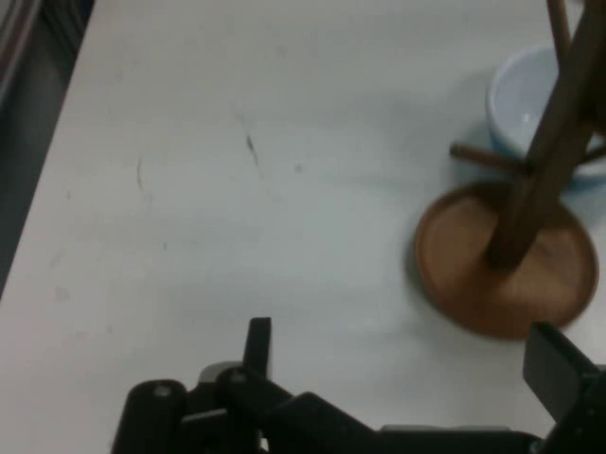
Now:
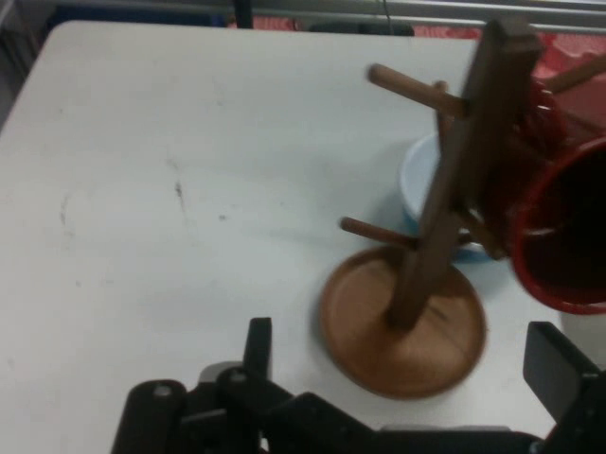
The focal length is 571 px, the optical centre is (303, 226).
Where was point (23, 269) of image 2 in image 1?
[105, 235]
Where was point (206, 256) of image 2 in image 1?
[287, 209]
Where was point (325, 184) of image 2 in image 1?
[402, 125]
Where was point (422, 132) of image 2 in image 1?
[502, 60]
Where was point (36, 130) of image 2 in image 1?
[99, 97]
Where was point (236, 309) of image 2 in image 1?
[324, 260]
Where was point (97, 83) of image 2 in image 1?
[153, 44]
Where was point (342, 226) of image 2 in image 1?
[451, 153]
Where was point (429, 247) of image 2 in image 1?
[548, 170]
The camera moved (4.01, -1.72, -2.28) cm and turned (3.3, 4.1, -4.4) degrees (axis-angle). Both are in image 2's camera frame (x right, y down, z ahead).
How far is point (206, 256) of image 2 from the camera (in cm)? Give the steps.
In image 1: (287, 209)
Lens distortion: small
Corrected for the turn = (287, 209) rotated by (-3.3, -4.1, 4.4) degrees = (246, 239)
Shift in x = 246 − 206 = 40 px
Pixels from centre = 246 − 303 = -57 px
Depth = (focal length × move right − pixels from centre × move ahead) / shift = (571 × 4.01 − (-57) × (-2.28)) / 40 = (2289.71 − 129.96) / 40 = 2159.75 / 40 = 54.0 cm
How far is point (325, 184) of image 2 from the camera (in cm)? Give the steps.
In image 1: (402, 125)
Lens distortion: small
Corrected for the turn = (402, 125) rotated by (-3.3, -4.1, 4.4) degrees = (366, 166)
Shift in x = 366 − 325 = 41 px
Pixels from centre = 366 − 303 = 63 px
Depth = (focal length × move right − pixels from centre × move ahead) / shift = (571 × 4.01 − 63 × (-2.28)) / 41 = (2289.71 − (-143.64)) / 41 = 2433.35 / 41 = 59.3 cm
